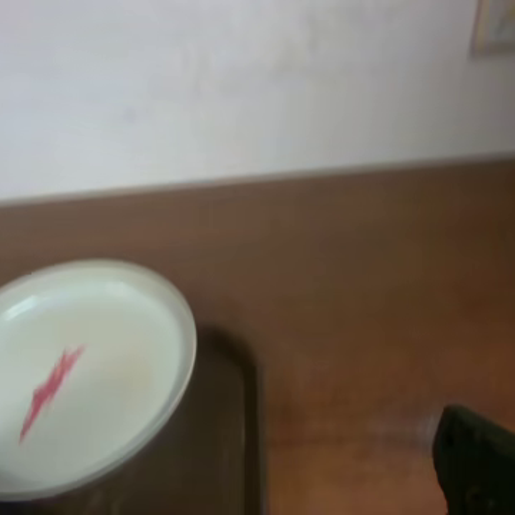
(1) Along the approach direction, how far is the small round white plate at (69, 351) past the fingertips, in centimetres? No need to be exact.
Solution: About 21 centimetres
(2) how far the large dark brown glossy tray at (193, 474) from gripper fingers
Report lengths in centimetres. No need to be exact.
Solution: About 19 centimetres
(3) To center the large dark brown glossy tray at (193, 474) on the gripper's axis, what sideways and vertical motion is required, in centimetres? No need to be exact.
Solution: 1 centimetre left, 15 centimetres down
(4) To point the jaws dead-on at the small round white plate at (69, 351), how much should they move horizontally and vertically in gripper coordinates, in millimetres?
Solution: 106 millimetres left, then 135 millimetres down
